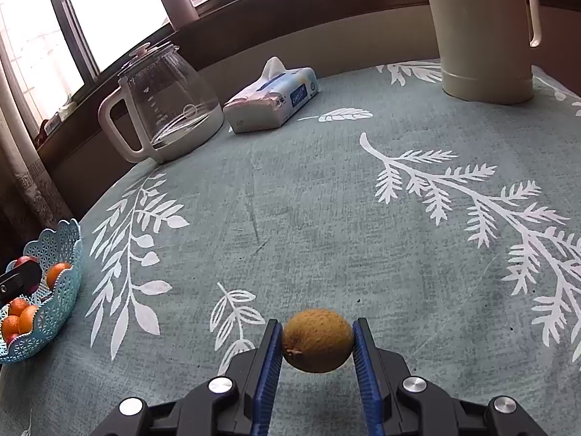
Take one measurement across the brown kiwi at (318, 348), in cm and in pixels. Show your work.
Real span ≈ 2.5 cm
Opposite edges: (318, 308), (318, 372)
Span in the image = 372 - 308 = 64 px
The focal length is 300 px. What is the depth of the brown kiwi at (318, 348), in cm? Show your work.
Depth = focal length · real span / span in the image = 300 · 2.5 / 64 = 11.7 cm
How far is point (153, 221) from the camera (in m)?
0.311
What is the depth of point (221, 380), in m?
0.076
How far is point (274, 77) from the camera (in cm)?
40.4
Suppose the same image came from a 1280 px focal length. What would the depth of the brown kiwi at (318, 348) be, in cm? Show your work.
Depth = focal length · real span / span in the image = 1280 · 2.5 / 64 = 50.0 cm
